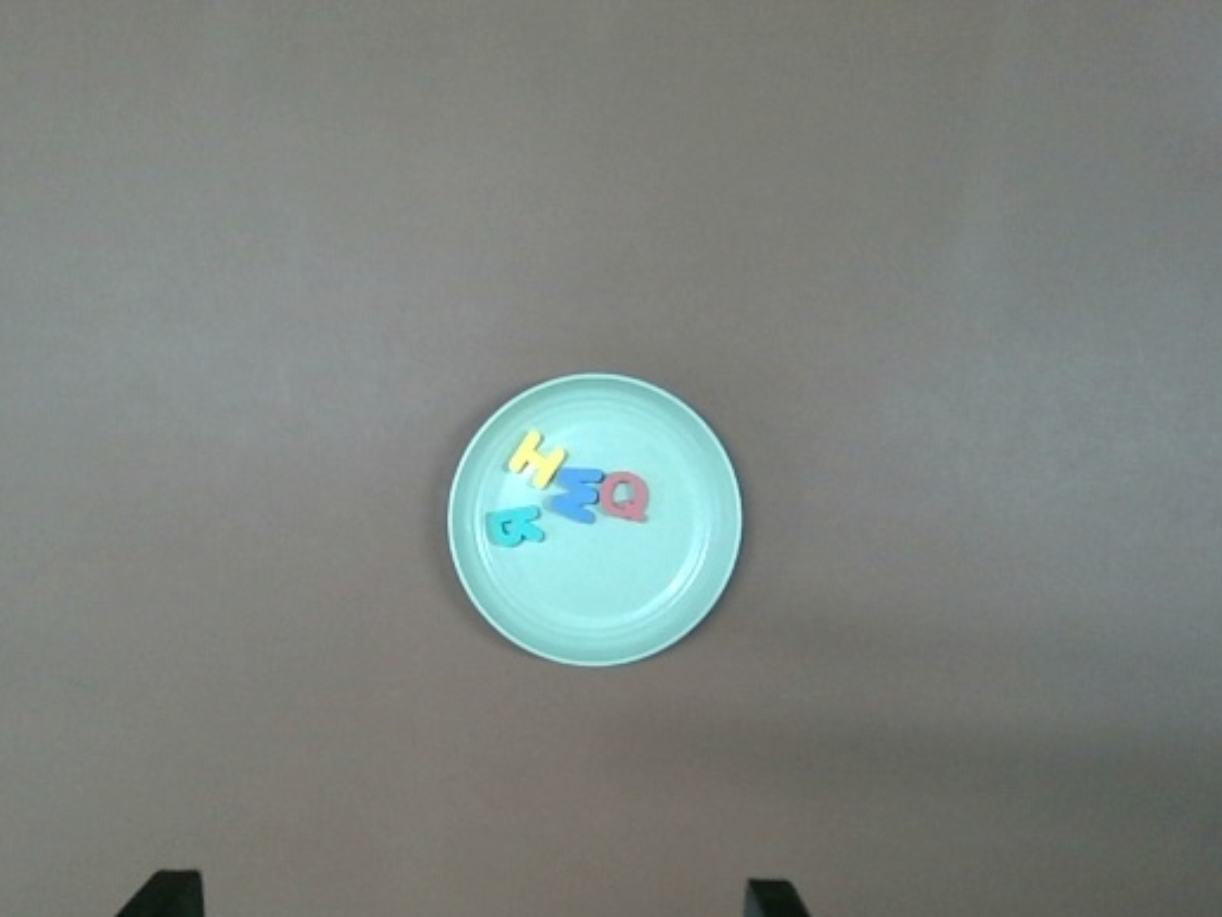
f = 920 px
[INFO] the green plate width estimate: 20.2 centimetres
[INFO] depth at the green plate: 64.9 centimetres
